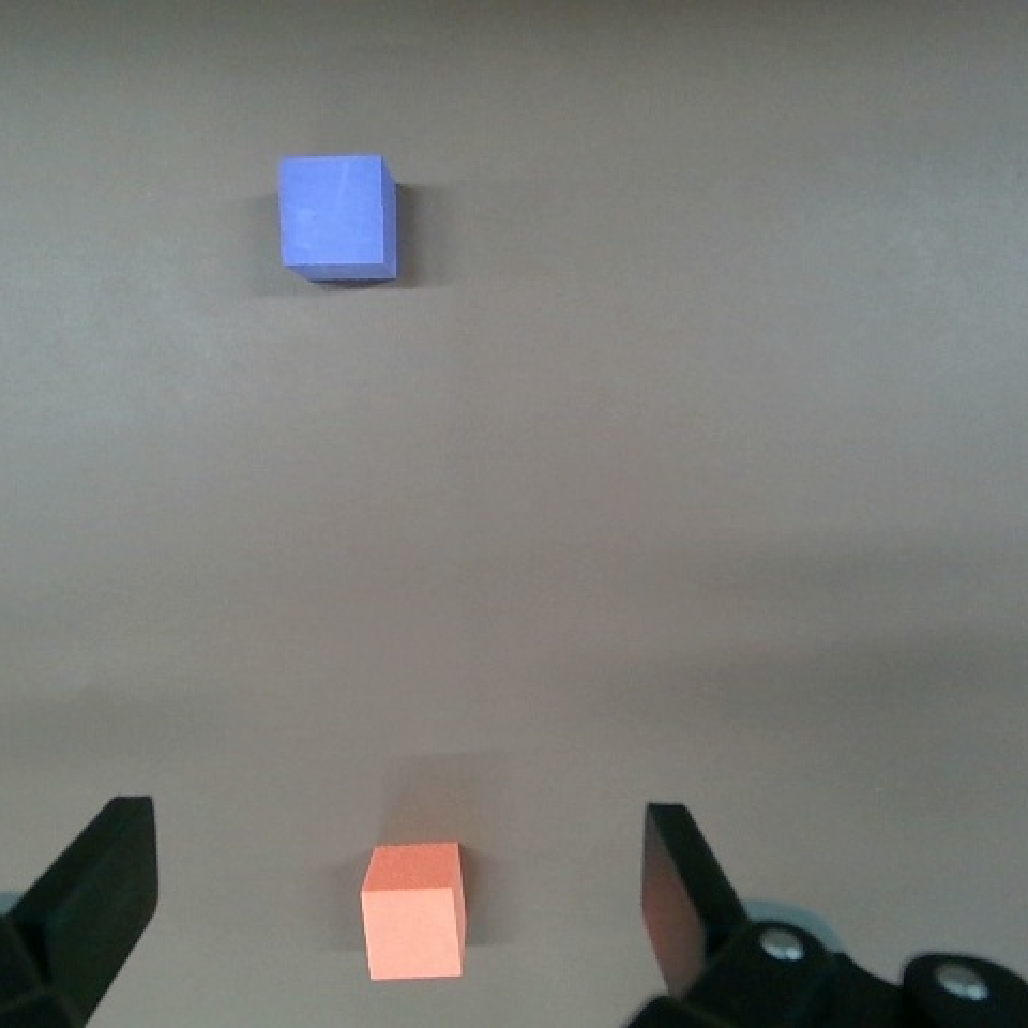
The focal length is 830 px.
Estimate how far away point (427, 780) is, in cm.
57.7
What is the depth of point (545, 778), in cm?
57.3
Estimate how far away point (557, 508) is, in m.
0.547
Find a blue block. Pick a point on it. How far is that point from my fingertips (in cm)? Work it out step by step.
Where the fingertips would meet: pixel (407, 819), depth ≈ 16.4 cm
Blue block: pixel (339, 202), depth ≈ 47.0 cm
Ahead = object depth − fingertip depth = 47.0 − 16.4 = 30.6 cm
Right of the fingertips ≈ -5.9 cm
Down from the fingertips ≈ -23.9 cm
Total distance = √(ahead² + right² + down²) = √(30.6² + (-5.9)² + (-23.9)²) = 39.3 cm
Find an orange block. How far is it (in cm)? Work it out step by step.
Pixel: (410, 894)
Edge pixels: (363, 915), (463, 908)
Apparent size = √((463 − 363)² + (915 − 908)²) = 100 px
Physical size ≈ 6.5 cm
Distance from the camera = focal length × physical size / apparent size = 830 × 6.5 / 100 = 54.0 cm
